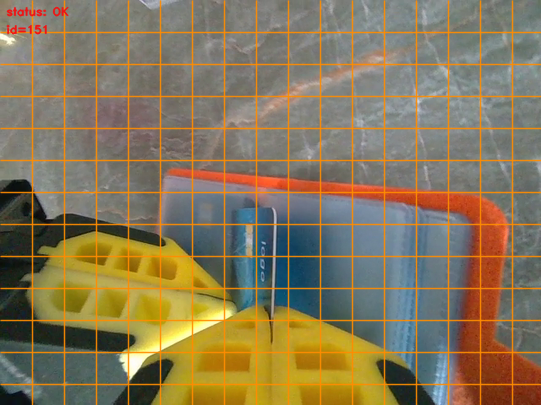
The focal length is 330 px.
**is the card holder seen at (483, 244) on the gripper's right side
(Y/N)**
Y

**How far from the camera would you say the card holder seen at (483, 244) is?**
~0.087m

